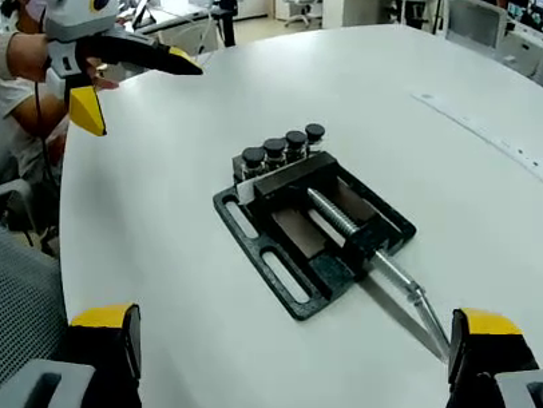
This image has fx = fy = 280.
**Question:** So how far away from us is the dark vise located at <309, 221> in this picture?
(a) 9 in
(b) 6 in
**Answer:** (a)

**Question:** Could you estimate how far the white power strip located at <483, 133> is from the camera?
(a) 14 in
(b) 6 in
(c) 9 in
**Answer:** (a)

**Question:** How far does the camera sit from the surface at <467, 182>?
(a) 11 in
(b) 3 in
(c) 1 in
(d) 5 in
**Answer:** (a)

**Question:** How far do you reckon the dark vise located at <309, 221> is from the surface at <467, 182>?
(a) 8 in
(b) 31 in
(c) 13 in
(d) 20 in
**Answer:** (a)

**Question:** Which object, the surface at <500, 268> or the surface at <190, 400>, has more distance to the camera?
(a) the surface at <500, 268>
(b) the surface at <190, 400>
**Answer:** (a)

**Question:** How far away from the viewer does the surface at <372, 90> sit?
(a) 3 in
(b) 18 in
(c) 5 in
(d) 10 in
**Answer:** (b)

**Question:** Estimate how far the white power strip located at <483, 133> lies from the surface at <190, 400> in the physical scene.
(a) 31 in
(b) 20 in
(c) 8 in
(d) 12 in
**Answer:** (b)

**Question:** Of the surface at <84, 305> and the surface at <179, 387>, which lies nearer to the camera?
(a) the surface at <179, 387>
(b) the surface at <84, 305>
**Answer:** (a)

